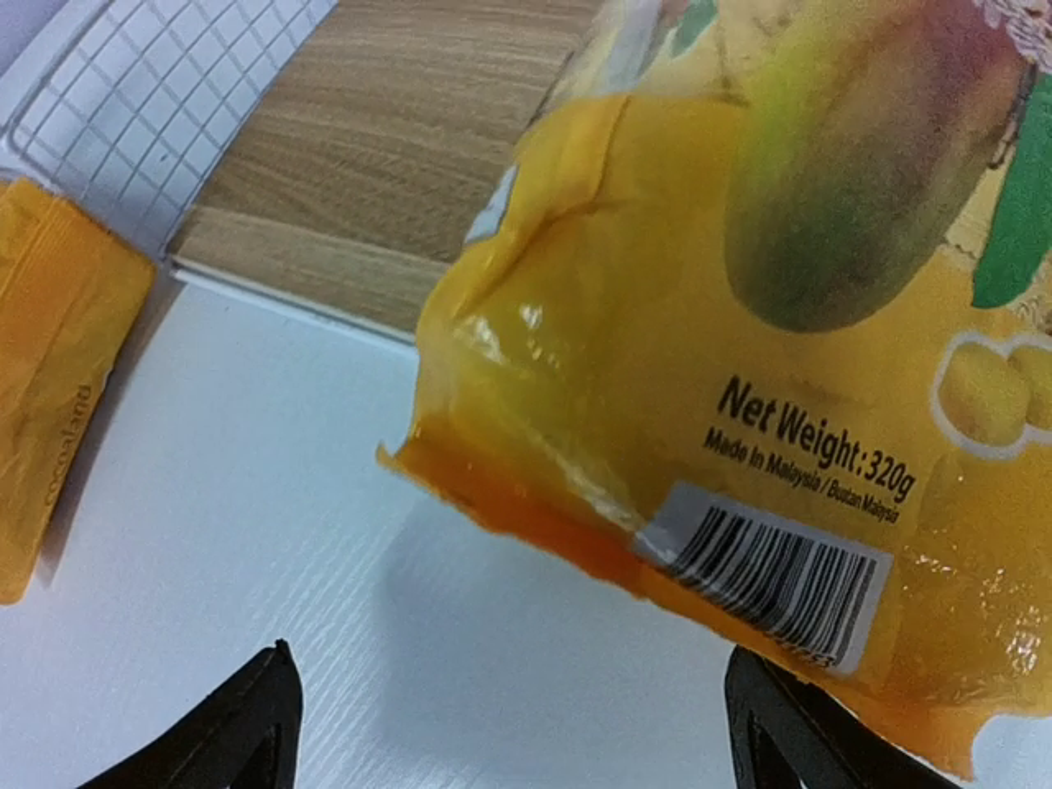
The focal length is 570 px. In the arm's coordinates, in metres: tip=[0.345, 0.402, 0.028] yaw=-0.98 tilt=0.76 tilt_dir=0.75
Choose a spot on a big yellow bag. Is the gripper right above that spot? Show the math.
Big yellow bag: at (74, 286)
Spot straight below the gripper: (531, 655)
Offset right in the image ~ -0.123 m
Offset up in the image ~ 0.091 m
Image right, in the arm's axes = (cos(yaw), sin(yaw)) = (cos(-0.98), sin(-0.98)) = (0.557, -0.830)
Image up, in the arm's axes = (-sin(yaw), cos(yaw)) = (0.830, 0.557)
Move = offset right * image right + offset up * image up = -0.123 * (0.557, -0.830) + 0.091 * (0.830, 0.557) = (0.007, 0.153) m
Target = tip + move = (0.345, 0.402) + (0.007, 0.153) = (0.352, 0.555) m
Length of the move = sqrt(0.007**2 + 0.153**2) = 0.153 m
Lined up (within 0.02 m)? 0.153 >= 0.02, so no
